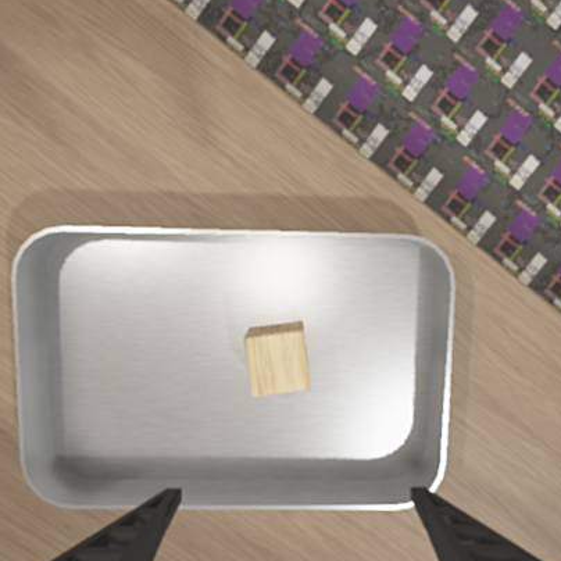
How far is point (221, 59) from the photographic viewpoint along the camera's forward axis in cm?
32.3

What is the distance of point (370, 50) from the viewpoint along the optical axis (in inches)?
47.30

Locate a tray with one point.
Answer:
(178, 372)

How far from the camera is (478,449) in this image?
0.339 meters

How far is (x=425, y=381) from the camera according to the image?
1.094 feet

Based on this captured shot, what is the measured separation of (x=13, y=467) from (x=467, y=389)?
0.342 metres

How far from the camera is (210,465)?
0.344m

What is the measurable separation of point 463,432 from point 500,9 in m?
1.250

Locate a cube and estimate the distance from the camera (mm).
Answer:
(277, 358), 296 mm

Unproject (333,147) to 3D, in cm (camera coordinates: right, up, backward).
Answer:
(3.9, 9.2, -32.5)

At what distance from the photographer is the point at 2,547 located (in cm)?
35.7

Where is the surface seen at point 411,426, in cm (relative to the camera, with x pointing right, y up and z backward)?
(9.9, -11.0, -33.7)

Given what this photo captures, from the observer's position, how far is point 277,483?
1.107 ft

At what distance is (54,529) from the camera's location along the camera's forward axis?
0.355 m
